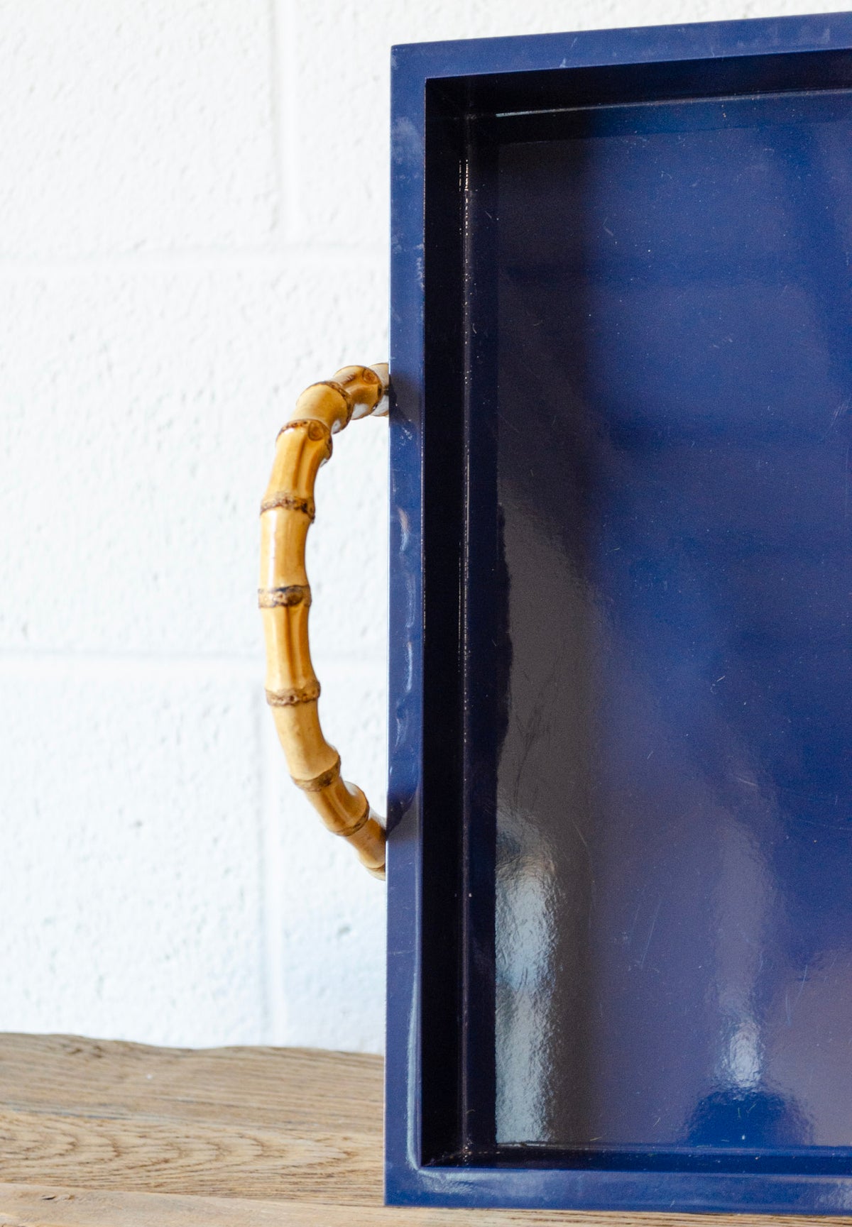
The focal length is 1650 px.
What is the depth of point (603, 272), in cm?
52.5
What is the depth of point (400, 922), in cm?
49.1
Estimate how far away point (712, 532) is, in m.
0.521
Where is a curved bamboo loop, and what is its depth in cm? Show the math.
Position in the image: (295, 600)
Edges: (309, 387), (375, 876)
Apparent size = sqrt((375 - 309)^2 + (876 - 387)^2) = 493 px
Physical size: about 14.0 cm
Depth = focal length * physical size / apparent size = 1650 * 14.0 / 493 = 46.9 cm
